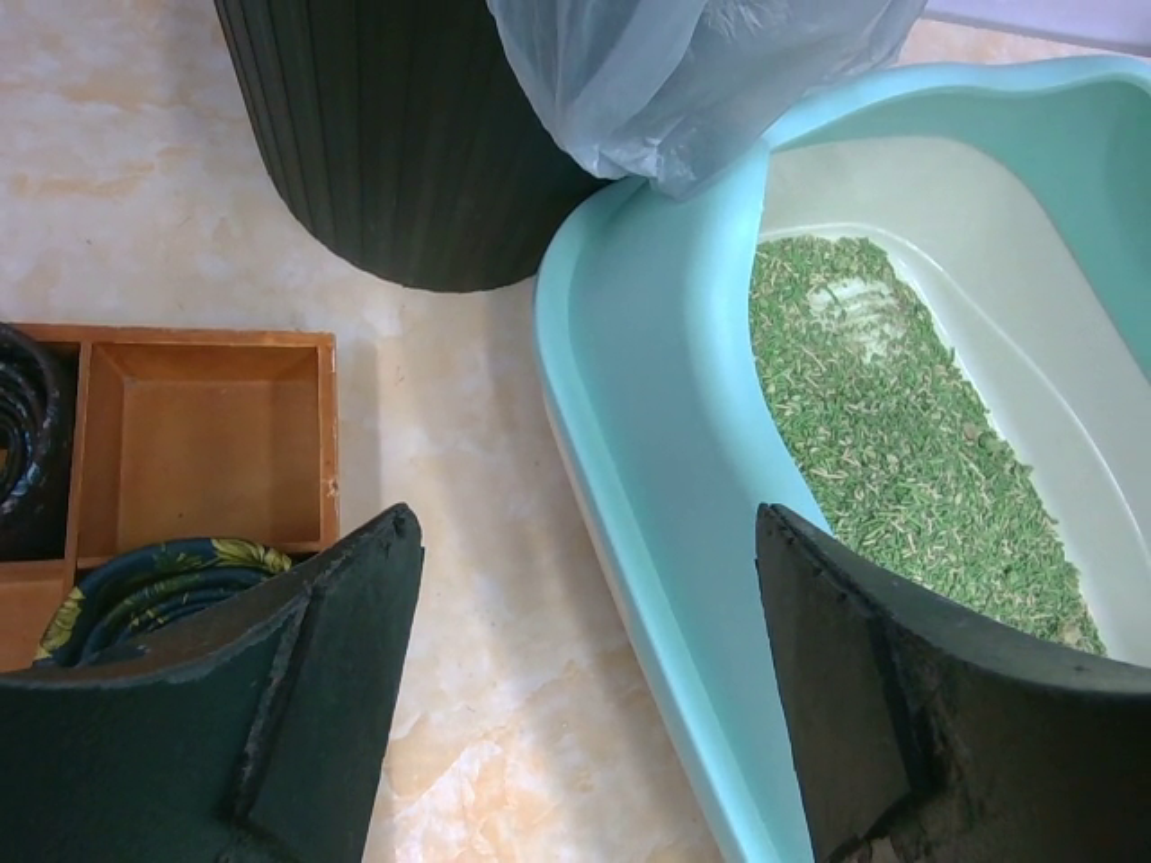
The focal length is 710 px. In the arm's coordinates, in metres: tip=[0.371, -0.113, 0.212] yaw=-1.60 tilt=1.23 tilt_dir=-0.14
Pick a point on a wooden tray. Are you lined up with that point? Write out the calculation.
Wooden tray: at (205, 427)
Going straight down, the gripper lands at: (469, 609)
Error right in the image ≈ -0.122 m
Error up in the image ≈ 0.072 m
Image right, in the arm's axes = (cos(yaw), sin(yaw)) = (cos(-1.60), sin(-1.60)) = (-0.029, -1.000)
Image up, in the arm's axes = (-sin(yaw), cos(yaw)) = (1.000, -0.029)
Move = error right × image right + error up × image up = -0.122 × (-0.029, -1.000) + 0.072 × (1.000, -0.029) = (0.076, 0.120) m
Goal = tip + move = (0.371, -0.113) + (0.076, 0.120) = (0.447, 0.007) m
Length of the move = √(0.076² + 0.120²) = 0.142 m
Lined up (within 0.02 m)? 0.142 ≥ 0.02, so no
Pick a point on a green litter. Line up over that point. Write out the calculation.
Green litter: at (912, 477)
Going straight down, the gripper lands at: (469, 609)
Error right in the image ≈ 0.235 m
Error up in the image ≈ 0.076 m
Image right, in the arm's axes = (cos(yaw), sin(yaw)) = (cos(-1.60), sin(-1.60)) = (-0.029, -1.000)
Image up, in the arm's axes = (-sin(yaw), cos(yaw)) = (1.000, -0.029)
Move = error right × image right + error up × image up = 0.235 × (-0.029, -1.000) + 0.076 × (1.000, -0.029) = (0.069, -0.237) m
Goal = tip + move = (0.371, -0.113) + (0.069, -0.237) = (0.440, -0.350) m
Length of the move = √(0.069² + (-0.237)²) = 0.247 m
Lined up already (within 0.02 m)? 0.247 ≥ 0.02, so no
